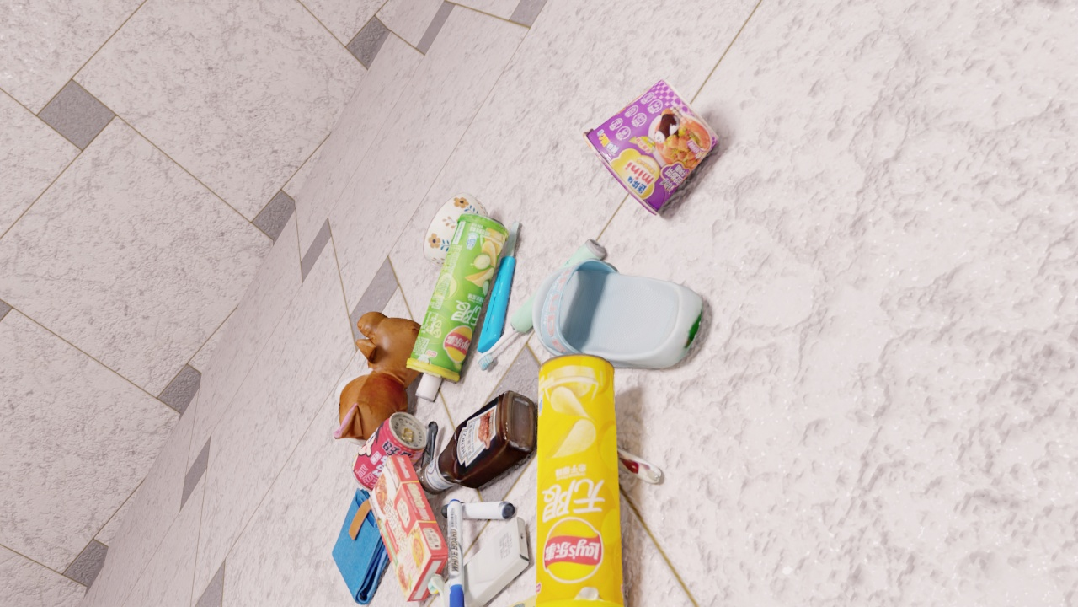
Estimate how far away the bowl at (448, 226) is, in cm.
110.0
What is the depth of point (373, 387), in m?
1.014
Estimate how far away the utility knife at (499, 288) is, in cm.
101.4
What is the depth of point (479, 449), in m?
0.837
